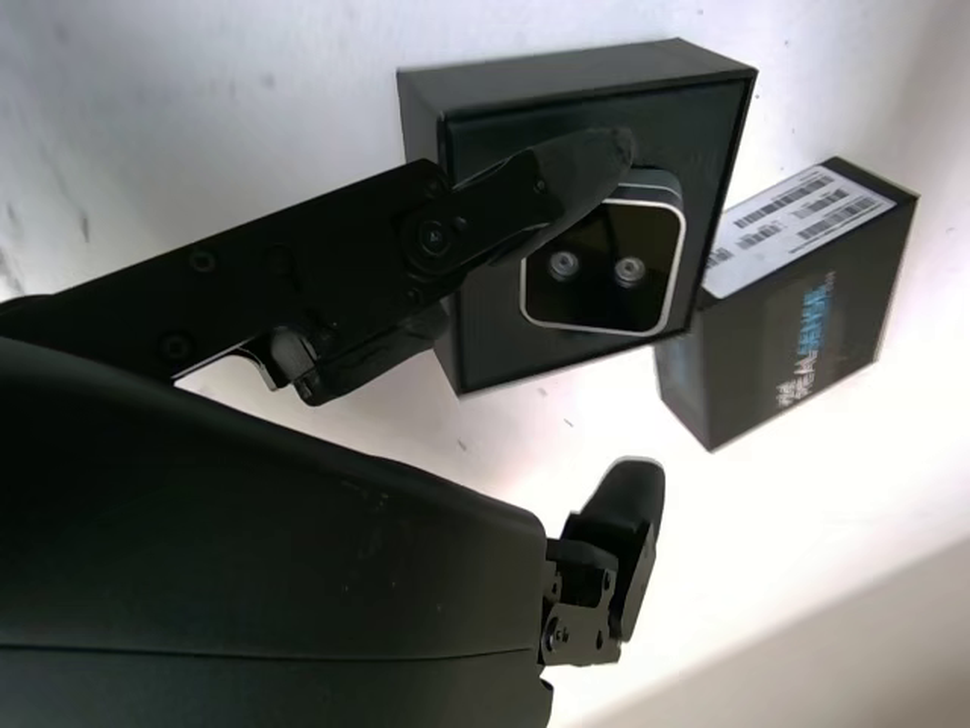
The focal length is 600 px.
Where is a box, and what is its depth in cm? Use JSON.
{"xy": [804, 266], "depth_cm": 21.0}
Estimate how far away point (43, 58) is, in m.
0.129
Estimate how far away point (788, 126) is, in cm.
21.9
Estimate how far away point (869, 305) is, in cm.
24.1
